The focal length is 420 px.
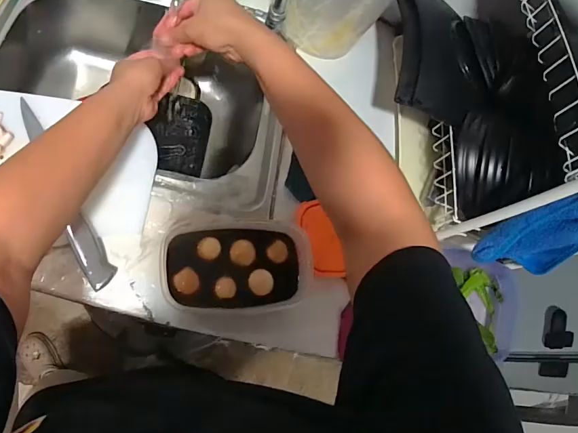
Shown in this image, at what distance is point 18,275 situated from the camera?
0.241 metres

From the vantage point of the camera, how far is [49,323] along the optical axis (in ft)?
3.706

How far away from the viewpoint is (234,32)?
36.3 cm

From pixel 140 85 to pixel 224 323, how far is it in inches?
10.89

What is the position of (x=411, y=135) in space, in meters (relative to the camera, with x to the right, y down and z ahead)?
(0.204, -0.127, 0.647)

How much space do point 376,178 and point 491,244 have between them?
0.238 metres

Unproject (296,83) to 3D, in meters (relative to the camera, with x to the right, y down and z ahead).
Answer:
(0.010, -0.117, 0.358)

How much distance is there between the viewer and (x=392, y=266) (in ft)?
1.051

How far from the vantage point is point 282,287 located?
472 millimetres

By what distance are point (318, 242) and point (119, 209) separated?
243mm

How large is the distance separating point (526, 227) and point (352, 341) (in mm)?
286

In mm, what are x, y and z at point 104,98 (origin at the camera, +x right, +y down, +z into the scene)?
(-171, -114, 354)

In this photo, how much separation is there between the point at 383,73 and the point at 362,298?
1.528ft

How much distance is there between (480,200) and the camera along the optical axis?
51.6 cm

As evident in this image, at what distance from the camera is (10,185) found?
248 millimetres

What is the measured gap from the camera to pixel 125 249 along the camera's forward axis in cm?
45.3

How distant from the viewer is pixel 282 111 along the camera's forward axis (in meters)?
0.365
